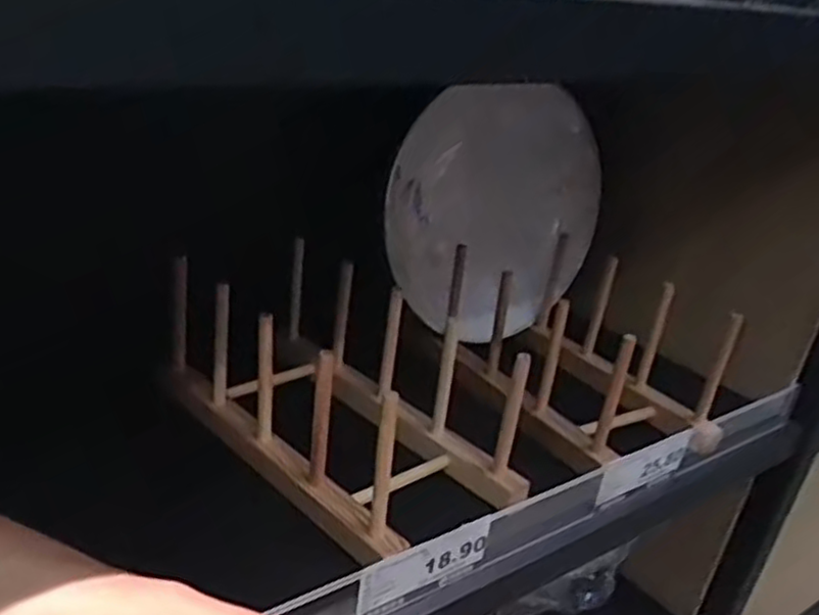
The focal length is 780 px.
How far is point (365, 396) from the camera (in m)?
0.48
